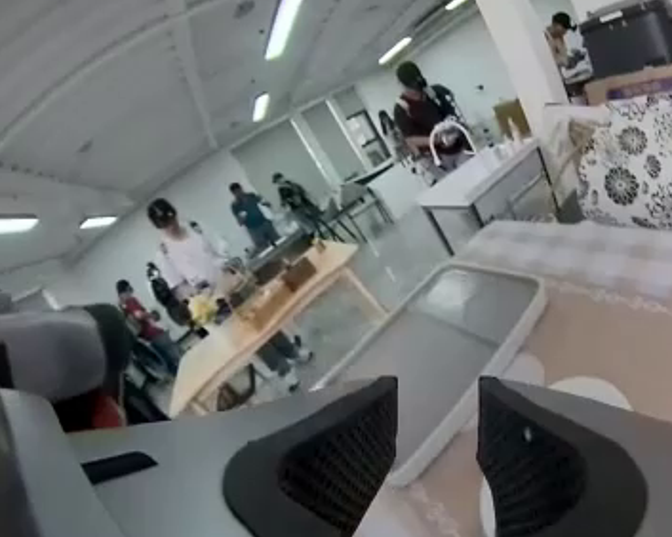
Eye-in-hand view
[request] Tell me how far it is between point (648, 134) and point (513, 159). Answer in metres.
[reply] 0.888
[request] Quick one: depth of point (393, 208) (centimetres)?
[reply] 414.6
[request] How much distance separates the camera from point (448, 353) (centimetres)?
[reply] 34.4
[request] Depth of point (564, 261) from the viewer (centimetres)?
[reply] 32.5
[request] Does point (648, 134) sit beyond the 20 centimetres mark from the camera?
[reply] yes
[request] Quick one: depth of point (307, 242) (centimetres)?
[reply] 343.0
